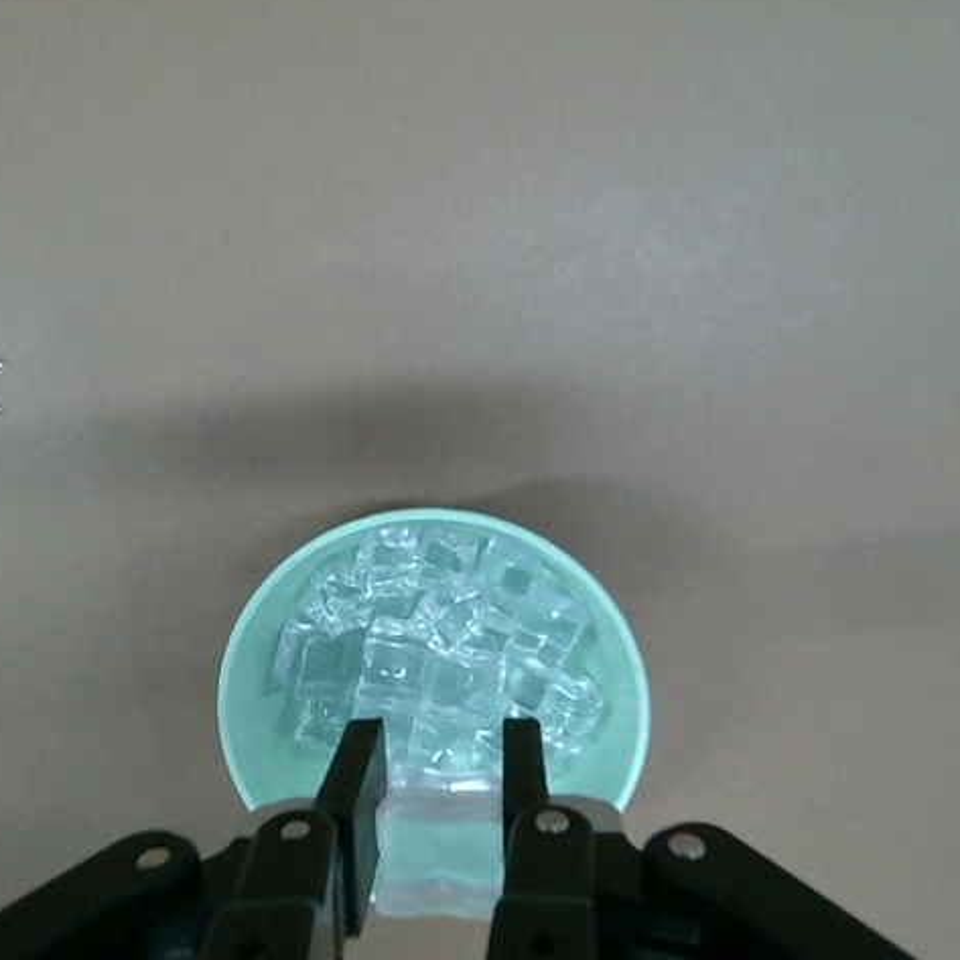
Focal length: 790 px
The ice located at (337,603) is roughly 0.8 inches across.
From where the picture was taken, the ice located at (337,603) is about 10.3 inches away.
